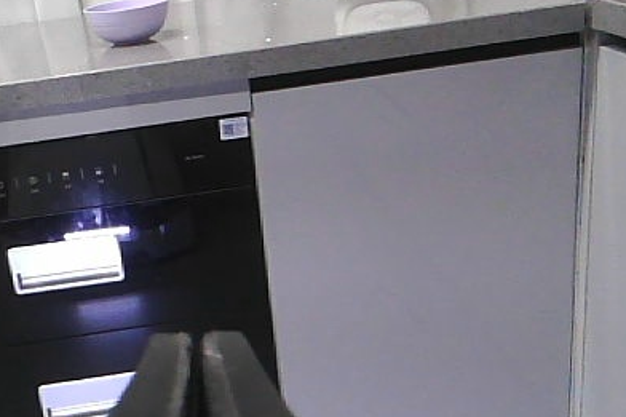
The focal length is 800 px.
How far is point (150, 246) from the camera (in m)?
1.18
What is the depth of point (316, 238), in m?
1.18
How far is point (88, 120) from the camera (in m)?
1.10
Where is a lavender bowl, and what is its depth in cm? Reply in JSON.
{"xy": [130, 19], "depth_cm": 118.6}
